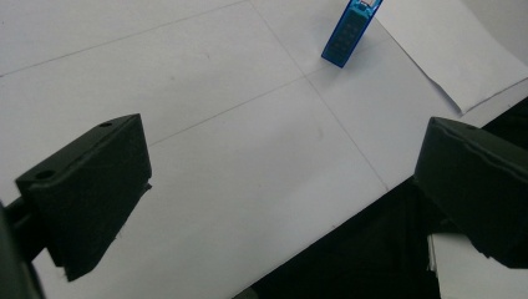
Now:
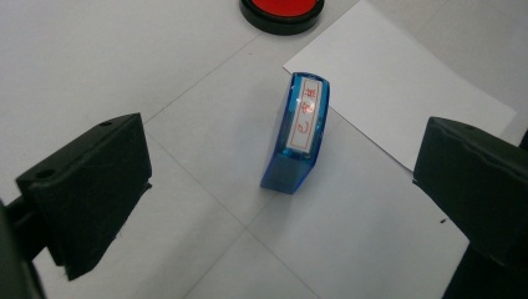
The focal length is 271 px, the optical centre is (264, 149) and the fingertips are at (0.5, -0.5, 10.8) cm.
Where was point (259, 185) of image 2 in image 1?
[320, 55]
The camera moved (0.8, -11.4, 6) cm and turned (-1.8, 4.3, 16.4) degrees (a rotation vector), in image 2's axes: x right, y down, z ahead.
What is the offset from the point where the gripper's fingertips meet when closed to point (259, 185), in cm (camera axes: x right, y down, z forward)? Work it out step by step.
Match in image 1: (320, 55)
Lens distortion: small
With the camera's turn undone = (320, 55) rotated by (1.8, -4.3, -16.4) degrees = (270, 37)
Parallax in y = 37 - 185 = -148 px
Pixels from centre = 37 - 149 = -112 px
Depth = (focal length * move down - pixels from centre * move ahead) / parallax = (271 * (-11.4) - (-112) * 6) / (-148) = (-3089.4 - (-672)) / (-148) = -2417.4 / (-148) = 16.3 cm
Right of the camera = (x - centre x) * depth / focal length = (259 - 264) * 16.3 / 271 = -0.3 cm
Down from the camera = (y - centre y) * depth / focal length = (185 - 149) * 16.3 / 271 = 2.2 cm
From the fingertips = (right, down, depth) - fingertips = (-0.3, 2.2, 16.3) - (0.5, -0.5, 10.8) = (-0.8, 2.7, 5.5) cm
Would closing now pinch that exact spot? no
